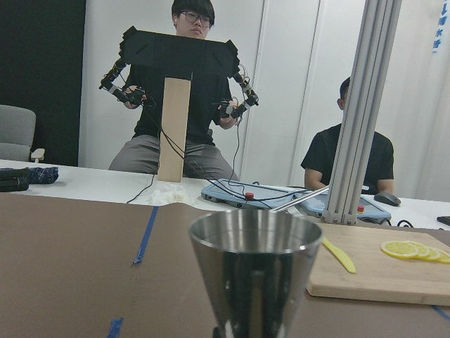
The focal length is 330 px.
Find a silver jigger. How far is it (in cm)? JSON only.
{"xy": [255, 255], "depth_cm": 12.4}
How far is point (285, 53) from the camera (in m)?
2.512
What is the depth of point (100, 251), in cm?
47.5
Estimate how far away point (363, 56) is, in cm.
63.9
